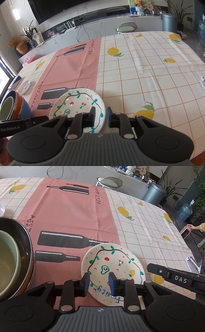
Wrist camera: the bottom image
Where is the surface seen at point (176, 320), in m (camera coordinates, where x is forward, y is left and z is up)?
(0.042, -0.040, -0.038)

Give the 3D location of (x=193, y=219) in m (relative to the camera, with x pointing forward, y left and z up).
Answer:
(1.916, -2.085, 0.672)

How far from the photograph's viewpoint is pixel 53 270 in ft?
0.647

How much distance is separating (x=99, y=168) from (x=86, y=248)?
1.302 meters

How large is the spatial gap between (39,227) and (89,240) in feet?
0.411

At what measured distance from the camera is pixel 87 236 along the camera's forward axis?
0.275 meters

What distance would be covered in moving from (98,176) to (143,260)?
1314 mm

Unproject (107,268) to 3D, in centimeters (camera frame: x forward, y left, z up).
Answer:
(22.6, -1.1, -3.9)

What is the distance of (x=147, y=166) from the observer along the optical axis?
127.6 cm

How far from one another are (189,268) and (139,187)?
4.586 feet

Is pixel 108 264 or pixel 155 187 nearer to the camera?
pixel 108 264

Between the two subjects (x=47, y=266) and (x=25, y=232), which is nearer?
(x=25, y=232)

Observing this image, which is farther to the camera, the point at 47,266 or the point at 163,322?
the point at 47,266

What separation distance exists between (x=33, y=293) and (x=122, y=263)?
7.85 inches

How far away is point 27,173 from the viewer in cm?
95.8

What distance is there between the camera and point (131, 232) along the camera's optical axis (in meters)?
0.348

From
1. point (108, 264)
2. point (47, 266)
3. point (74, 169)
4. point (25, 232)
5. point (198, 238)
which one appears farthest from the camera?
point (198, 238)

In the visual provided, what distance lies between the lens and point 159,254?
1.103 feet

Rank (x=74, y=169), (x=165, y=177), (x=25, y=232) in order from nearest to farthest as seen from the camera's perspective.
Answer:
1. (x=25, y=232)
2. (x=74, y=169)
3. (x=165, y=177)

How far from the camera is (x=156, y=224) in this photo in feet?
1.497

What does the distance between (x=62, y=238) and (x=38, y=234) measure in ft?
0.191

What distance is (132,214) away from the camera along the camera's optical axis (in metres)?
0.418

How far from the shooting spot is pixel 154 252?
33.5 cm
